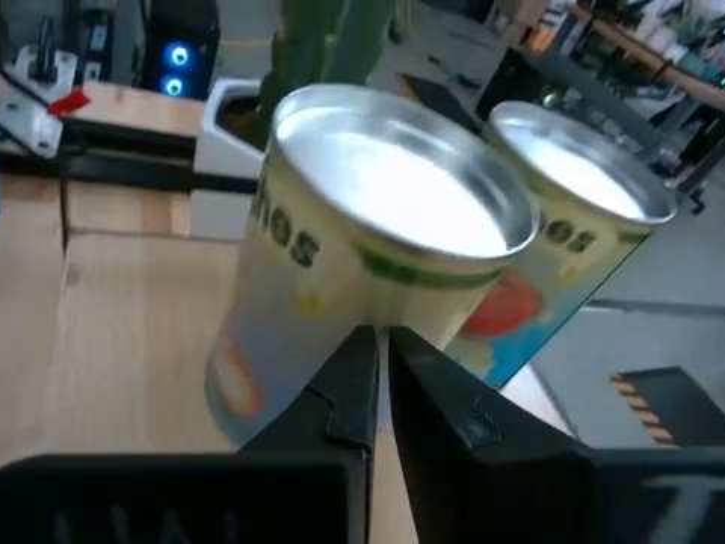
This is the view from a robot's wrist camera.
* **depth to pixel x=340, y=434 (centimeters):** 6.3
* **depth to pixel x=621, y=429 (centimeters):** 162.9
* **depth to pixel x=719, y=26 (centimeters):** 274.0
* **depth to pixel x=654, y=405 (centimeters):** 178.3
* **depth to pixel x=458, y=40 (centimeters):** 429.3
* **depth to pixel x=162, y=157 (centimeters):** 47.0
